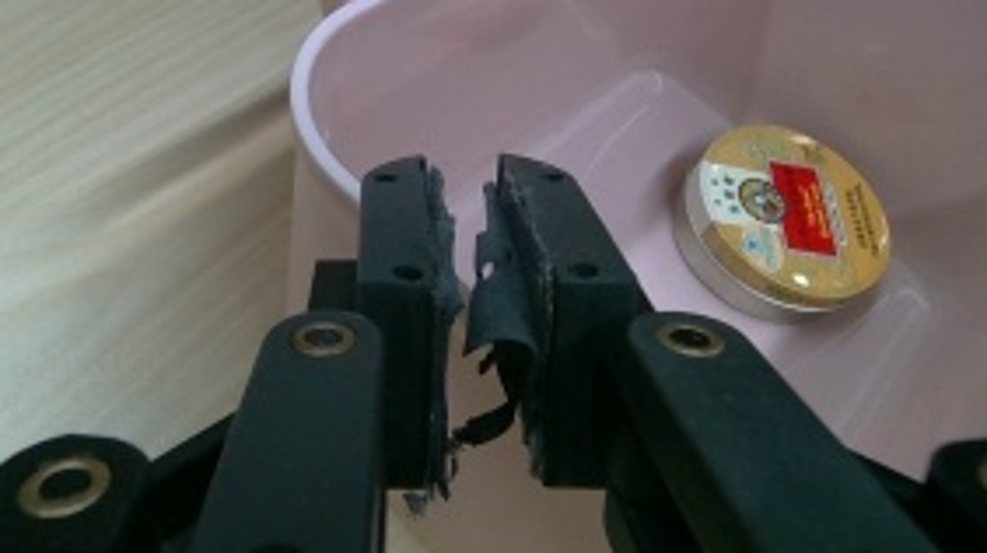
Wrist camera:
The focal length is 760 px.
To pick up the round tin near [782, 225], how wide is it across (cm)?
7
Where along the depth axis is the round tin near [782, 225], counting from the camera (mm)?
255
